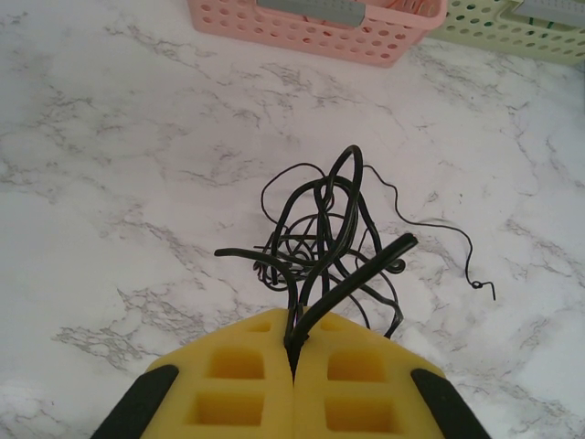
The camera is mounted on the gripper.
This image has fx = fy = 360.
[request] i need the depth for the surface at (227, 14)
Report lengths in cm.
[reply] 29.2 cm from the camera.
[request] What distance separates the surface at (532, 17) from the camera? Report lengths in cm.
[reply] Close to 32.0 cm.
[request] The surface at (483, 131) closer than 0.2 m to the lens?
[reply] no
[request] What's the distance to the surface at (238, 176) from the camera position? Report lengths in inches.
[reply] 12.3 in, roughly.
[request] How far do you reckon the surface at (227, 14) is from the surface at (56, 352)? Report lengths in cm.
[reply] It's about 30.0 cm.
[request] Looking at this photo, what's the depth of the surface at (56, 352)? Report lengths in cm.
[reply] About 26.9 cm from the camera.
